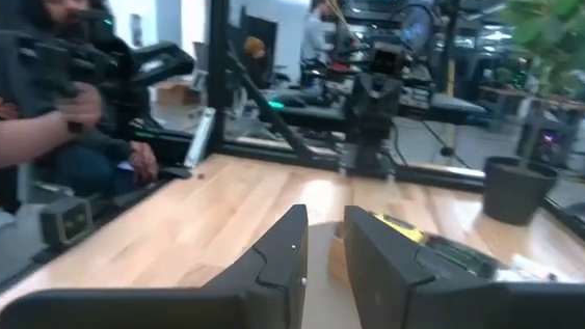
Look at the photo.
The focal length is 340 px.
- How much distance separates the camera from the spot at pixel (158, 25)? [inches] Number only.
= 174.5
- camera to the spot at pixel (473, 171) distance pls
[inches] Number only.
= 32.4
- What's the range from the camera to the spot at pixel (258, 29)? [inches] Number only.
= 168.9
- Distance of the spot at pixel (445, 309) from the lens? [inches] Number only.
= 2.1
